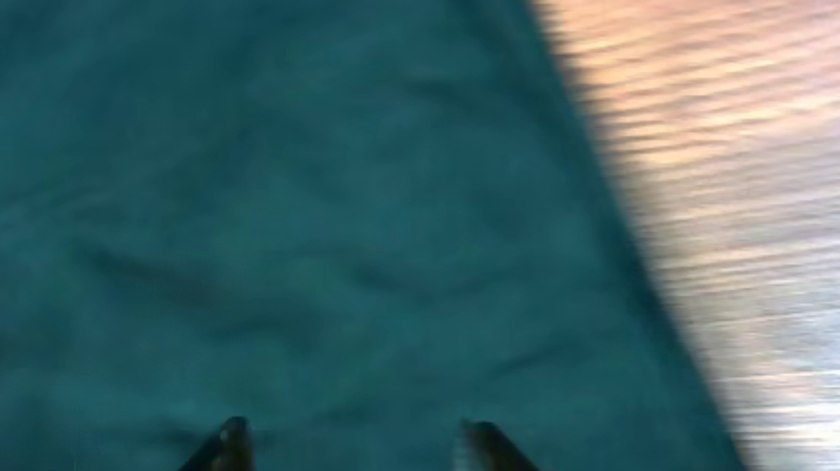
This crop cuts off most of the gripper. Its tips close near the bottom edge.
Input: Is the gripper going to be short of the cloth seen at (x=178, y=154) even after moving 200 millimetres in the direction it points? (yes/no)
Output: No.
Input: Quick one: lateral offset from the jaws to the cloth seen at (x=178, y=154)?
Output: 62 millimetres to the left, approximately.
